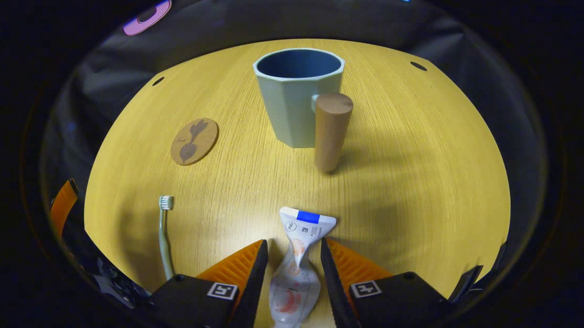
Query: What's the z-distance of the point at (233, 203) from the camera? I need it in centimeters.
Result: 16.5
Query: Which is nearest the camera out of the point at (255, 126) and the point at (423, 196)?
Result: point at (423, 196)
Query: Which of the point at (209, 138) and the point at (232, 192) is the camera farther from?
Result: point at (209, 138)
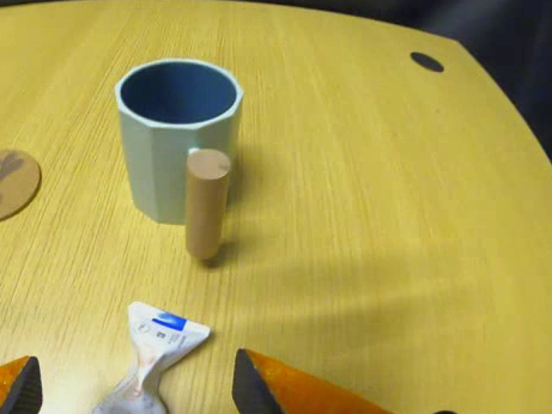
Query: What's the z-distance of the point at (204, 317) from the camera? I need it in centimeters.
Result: 22.6
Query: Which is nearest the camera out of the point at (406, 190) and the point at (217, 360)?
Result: point at (217, 360)
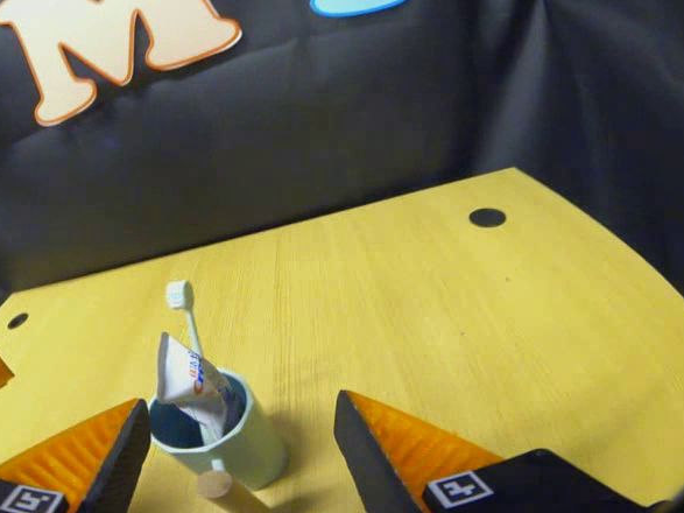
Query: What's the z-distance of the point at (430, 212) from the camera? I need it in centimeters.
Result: 52.3
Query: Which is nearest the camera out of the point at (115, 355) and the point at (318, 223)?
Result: point at (115, 355)
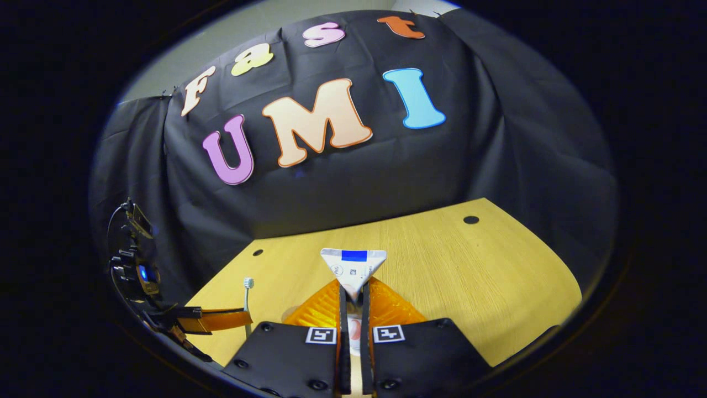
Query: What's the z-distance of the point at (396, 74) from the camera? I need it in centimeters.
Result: 49.5
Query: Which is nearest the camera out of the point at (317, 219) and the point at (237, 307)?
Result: point at (237, 307)
